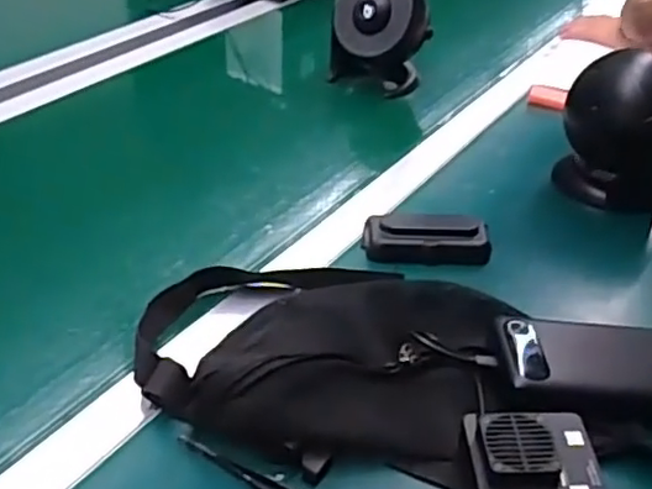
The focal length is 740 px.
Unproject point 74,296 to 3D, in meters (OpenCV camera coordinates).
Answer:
(-0.203, 0.042, 0.593)

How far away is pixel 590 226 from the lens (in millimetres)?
692

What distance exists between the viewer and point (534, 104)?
2.942 feet

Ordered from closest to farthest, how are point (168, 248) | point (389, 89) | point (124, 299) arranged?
point (124, 299)
point (168, 248)
point (389, 89)

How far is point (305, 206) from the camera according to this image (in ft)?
2.29

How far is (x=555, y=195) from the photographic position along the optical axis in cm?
73.4

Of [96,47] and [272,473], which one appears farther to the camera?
[96,47]

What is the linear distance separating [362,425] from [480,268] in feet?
0.69

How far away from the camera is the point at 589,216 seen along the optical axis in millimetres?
708

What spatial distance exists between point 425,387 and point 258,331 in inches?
4.83

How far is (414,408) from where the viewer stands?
0.48 meters

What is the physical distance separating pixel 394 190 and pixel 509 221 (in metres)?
0.12

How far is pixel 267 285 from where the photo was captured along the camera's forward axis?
1.946 feet

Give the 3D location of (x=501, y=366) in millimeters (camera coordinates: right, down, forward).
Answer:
(118, 82, 498)

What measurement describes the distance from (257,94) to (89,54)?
36.0cm

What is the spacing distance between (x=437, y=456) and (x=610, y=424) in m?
0.11

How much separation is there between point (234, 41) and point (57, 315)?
0.74 m

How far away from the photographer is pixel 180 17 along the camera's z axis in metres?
1.12

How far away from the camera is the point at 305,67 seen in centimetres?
129.9

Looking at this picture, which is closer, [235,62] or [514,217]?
[514,217]

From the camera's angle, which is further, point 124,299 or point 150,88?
point 150,88

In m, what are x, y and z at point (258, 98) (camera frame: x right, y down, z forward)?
(-0.117, -0.254, 1.285)

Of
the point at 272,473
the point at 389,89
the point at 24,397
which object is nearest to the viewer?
the point at 272,473
